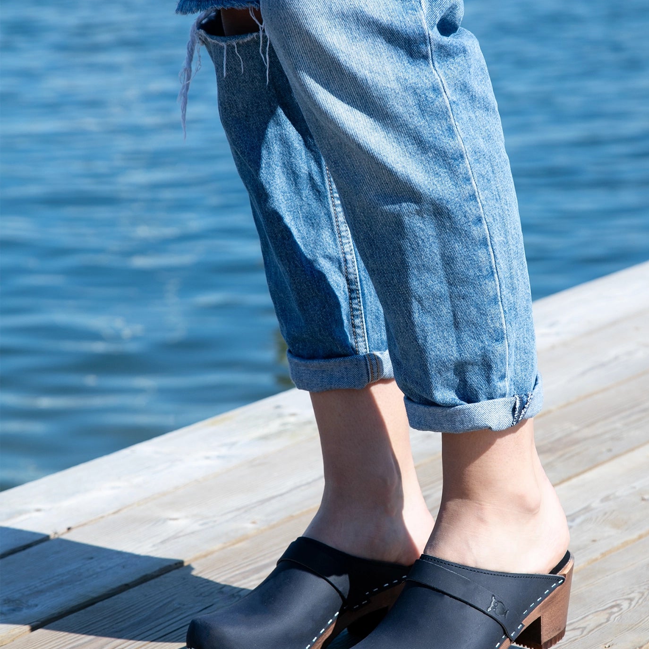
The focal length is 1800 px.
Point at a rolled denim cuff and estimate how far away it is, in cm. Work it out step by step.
Location: (475, 413)
Edge pixels: (409, 421), (540, 405)
Apparent size = √((540 - 409)² + (421 - 405)²) = 132 px
Actual size ≈ 11.2 cm
Depth = focal length × actual size / apparent size = 1800 × 11.2 / 132 = 152.7 cm
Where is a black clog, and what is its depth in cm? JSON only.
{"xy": [448, 637], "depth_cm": 156.8}
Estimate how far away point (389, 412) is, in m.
1.706
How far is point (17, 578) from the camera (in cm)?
186.6
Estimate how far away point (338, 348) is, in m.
1.689
